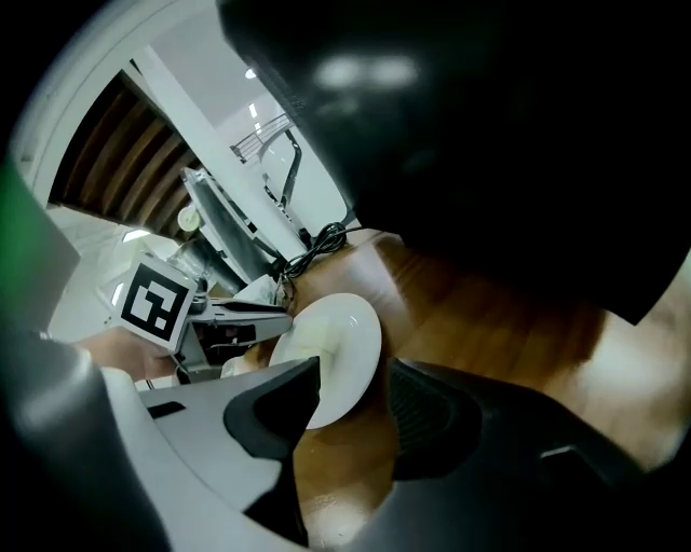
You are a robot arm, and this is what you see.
In this image, the depth of the point at <342, 357> is roughly 0.226 meters.
In this image, the depth of the point at <279, 146> is roughly 1.048 meters.
In this image, the depth of the point at <362, 349> is roughly 0.217 meters.
In this image, the depth of the point at <278, 152> is roughly 1.078 meters.
In this image, the depth of the point at <355, 318> is roughly 0.262 meters.
In this image, the depth of the point at <301, 162> is roughly 1.155 meters.
The point at <274, 146> appears at a camera distance of 1.046 meters.
The real-world distance between the point at <355, 318> and the point at <342, 357> is approximately 0.065 meters.
